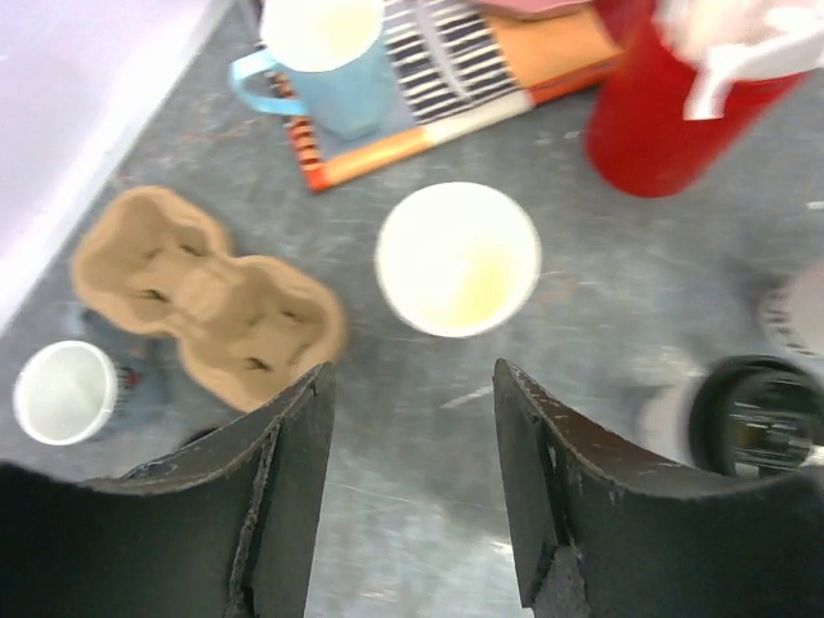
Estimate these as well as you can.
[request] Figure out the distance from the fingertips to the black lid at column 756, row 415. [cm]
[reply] around 21.7cm
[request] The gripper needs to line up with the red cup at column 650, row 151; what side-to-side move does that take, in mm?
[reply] right: 166mm
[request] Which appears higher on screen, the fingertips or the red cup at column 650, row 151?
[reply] the red cup at column 650, row 151
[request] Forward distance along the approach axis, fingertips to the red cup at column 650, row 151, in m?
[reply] around 0.232m
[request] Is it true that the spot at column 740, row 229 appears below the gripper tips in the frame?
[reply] no
